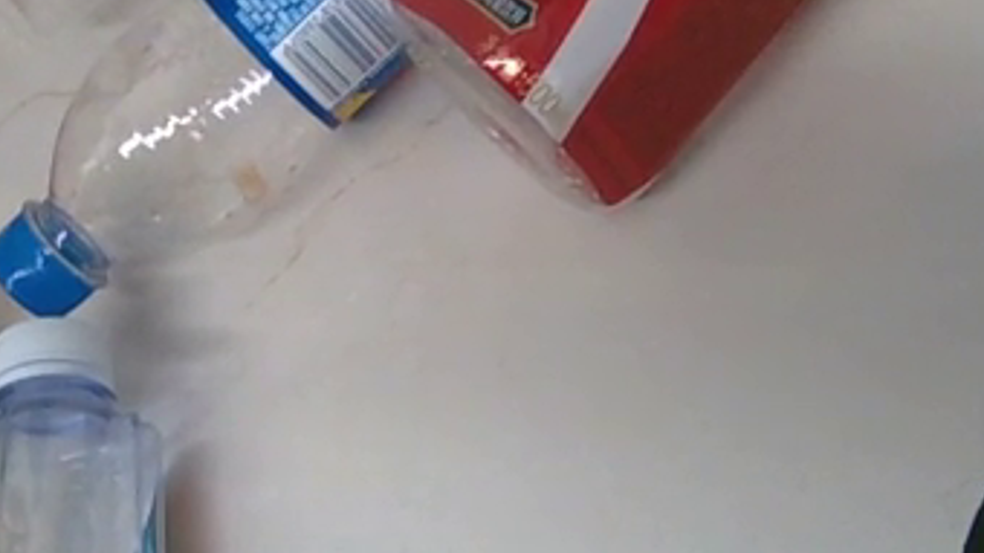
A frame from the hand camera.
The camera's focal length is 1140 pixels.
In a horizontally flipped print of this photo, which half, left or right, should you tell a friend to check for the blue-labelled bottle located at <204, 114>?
right
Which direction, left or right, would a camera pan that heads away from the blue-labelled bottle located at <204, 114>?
right
